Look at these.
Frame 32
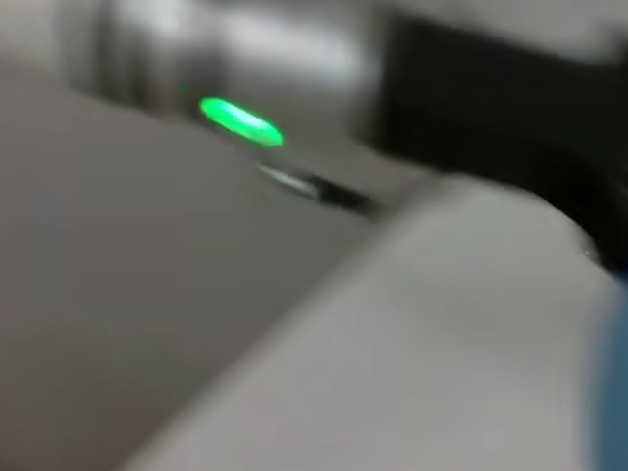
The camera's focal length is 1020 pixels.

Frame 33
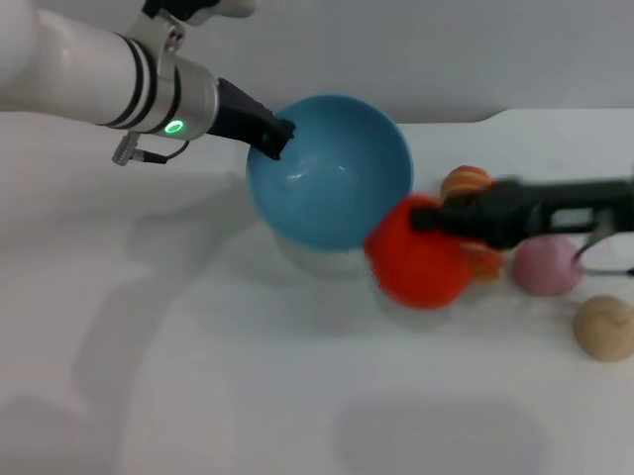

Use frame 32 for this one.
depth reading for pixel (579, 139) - 305 millimeters
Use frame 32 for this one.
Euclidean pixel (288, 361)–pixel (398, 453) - 177 millimeters
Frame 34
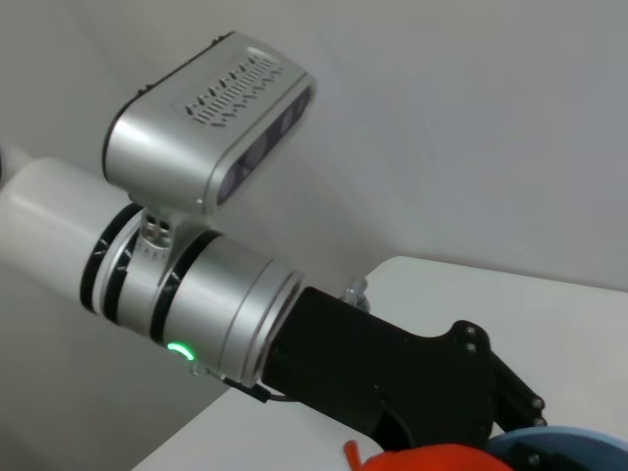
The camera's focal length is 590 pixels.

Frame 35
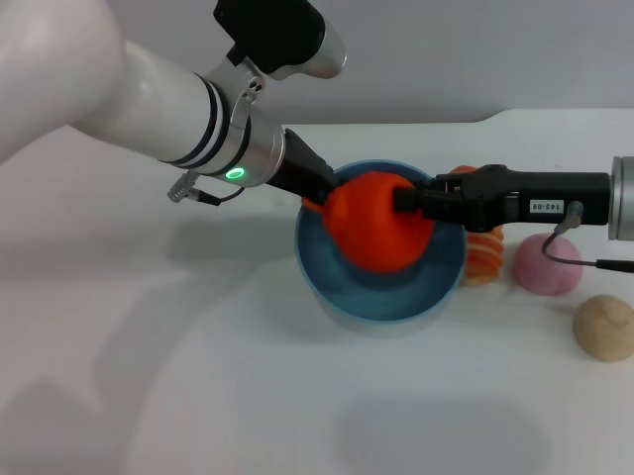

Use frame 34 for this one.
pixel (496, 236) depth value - 596 millimeters
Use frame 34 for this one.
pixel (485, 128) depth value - 504 millimeters
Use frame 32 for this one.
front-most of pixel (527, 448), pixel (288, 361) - Pixel (527, 448)
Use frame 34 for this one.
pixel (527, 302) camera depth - 582 millimeters
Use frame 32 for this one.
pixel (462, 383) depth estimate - 629 millimeters
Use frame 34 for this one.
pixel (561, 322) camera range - 534 millimeters
